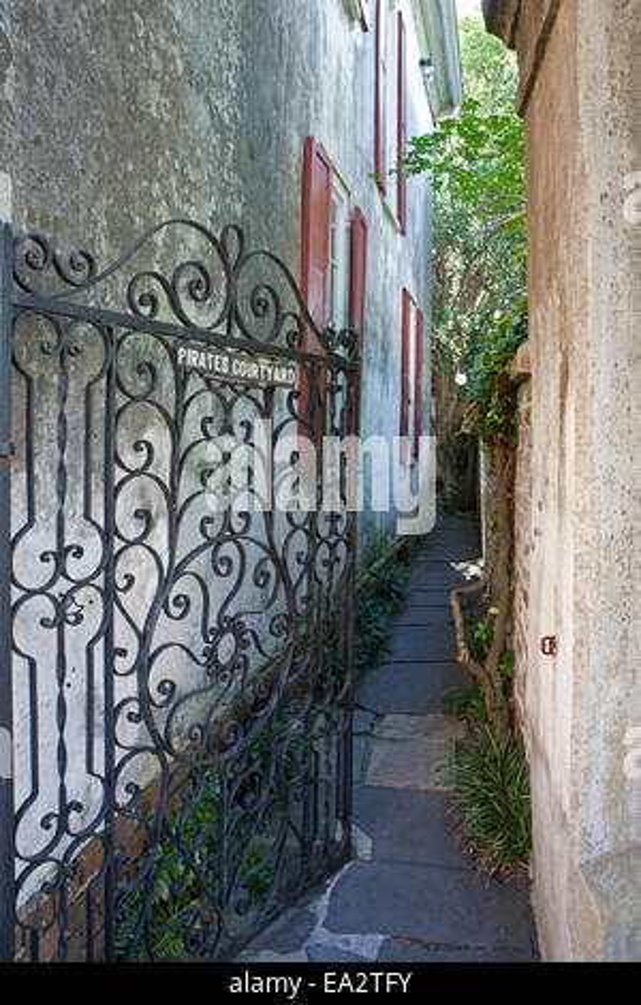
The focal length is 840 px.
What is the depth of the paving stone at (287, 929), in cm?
296.5
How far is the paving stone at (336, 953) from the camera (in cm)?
282.0
